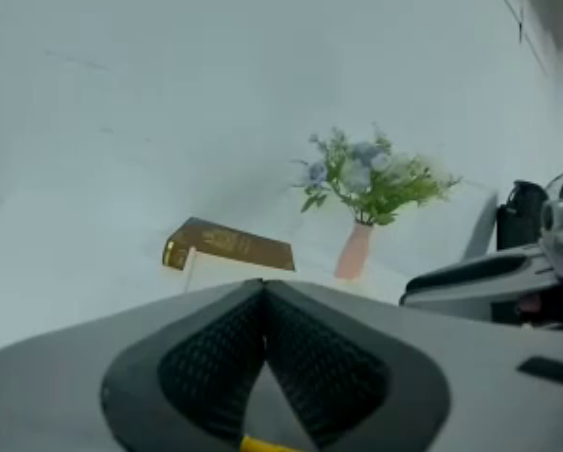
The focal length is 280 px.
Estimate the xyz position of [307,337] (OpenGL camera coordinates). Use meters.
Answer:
(0.008, -0.034, -0.090)

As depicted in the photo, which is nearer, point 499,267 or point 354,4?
point 499,267

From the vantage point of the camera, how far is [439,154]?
1.023 meters

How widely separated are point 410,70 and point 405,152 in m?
0.277

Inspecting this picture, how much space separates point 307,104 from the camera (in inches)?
25.64

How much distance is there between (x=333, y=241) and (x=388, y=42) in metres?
0.628

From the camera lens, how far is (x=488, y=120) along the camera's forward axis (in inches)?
47.92

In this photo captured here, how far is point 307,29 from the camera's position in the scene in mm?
577

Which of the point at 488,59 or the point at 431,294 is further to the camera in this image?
the point at 488,59

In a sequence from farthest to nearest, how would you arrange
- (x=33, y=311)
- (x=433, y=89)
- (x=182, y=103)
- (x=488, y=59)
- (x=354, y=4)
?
(x=488, y=59), (x=433, y=89), (x=354, y=4), (x=182, y=103), (x=33, y=311)

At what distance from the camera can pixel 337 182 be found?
0.552m

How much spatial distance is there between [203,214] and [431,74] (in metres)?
0.919

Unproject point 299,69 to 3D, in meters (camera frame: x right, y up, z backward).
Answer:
(0.047, 0.369, -0.606)

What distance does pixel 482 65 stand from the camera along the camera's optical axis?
106.9 cm

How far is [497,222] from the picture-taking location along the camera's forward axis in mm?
1560

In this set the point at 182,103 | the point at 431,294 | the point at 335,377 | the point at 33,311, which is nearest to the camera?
the point at 335,377

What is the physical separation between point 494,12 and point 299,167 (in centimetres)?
149.0

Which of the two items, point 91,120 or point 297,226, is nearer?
point 91,120

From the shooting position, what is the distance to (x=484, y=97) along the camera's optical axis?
3.749ft

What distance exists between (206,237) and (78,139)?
0.307 meters

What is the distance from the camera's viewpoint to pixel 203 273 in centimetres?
35.4

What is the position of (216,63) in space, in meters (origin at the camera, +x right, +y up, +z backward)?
(-0.136, 0.329, -0.510)

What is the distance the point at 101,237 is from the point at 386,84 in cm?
84.7
